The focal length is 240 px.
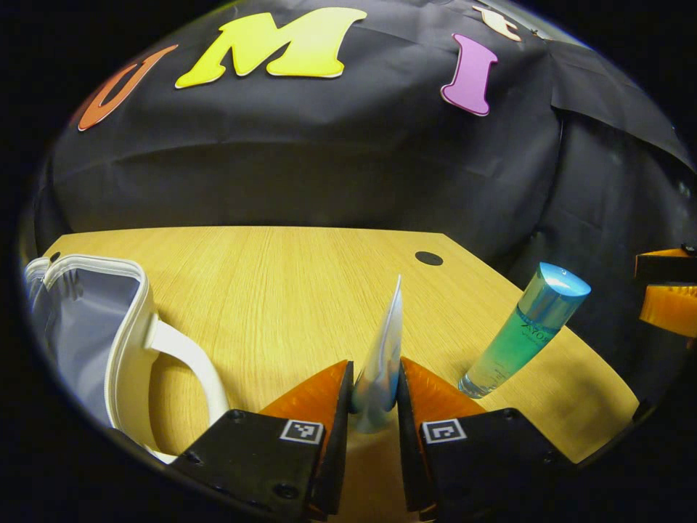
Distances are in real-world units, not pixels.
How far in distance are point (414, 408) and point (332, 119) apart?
44.8 cm

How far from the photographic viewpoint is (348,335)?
0.698 feet

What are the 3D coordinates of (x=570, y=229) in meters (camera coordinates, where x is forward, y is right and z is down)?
(0.408, 0.606, -0.108)

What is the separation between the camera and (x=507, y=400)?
137 millimetres

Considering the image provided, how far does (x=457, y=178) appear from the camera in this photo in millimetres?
443

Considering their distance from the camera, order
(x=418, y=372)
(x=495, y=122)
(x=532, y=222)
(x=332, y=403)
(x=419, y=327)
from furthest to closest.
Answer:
(x=532, y=222)
(x=495, y=122)
(x=419, y=327)
(x=418, y=372)
(x=332, y=403)

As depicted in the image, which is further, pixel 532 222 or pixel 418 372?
pixel 532 222

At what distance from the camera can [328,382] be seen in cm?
10.8

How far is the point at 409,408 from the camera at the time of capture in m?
0.079

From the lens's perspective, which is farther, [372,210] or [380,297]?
[372,210]

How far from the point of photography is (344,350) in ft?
0.637

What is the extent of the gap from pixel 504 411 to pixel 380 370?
6.4 centimetres

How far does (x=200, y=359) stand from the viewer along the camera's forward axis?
128 mm

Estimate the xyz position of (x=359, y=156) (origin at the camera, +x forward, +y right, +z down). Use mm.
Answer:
(388, 15, -221)

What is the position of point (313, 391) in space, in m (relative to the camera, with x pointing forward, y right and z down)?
(0.097, -0.020, 0.073)

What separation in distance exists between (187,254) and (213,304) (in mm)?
149

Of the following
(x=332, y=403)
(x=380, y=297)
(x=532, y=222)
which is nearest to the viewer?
(x=332, y=403)

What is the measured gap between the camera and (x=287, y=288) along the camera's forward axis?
0.270 metres

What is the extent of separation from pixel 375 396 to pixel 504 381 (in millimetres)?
112

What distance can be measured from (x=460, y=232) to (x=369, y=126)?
35.7cm

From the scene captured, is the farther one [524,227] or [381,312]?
[524,227]

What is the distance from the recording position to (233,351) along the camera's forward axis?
0.172 m

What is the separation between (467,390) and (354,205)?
400 millimetres
